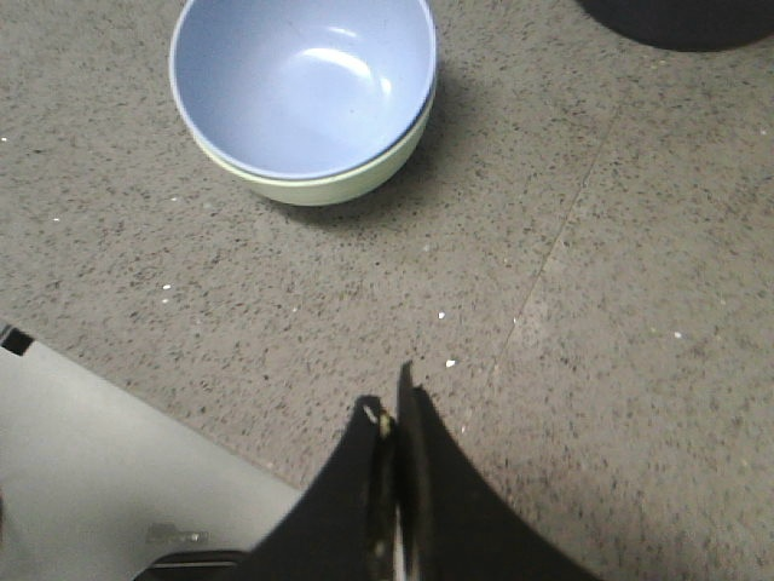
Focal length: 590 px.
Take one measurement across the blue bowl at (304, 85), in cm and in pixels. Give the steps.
Physical size: about 12.5 cm
Edge pixels: (175, 102), (432, 102)
Size in the image = 432 - 175 = 257 px
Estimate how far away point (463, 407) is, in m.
0.288
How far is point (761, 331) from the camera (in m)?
0.291
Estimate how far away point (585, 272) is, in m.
0.312
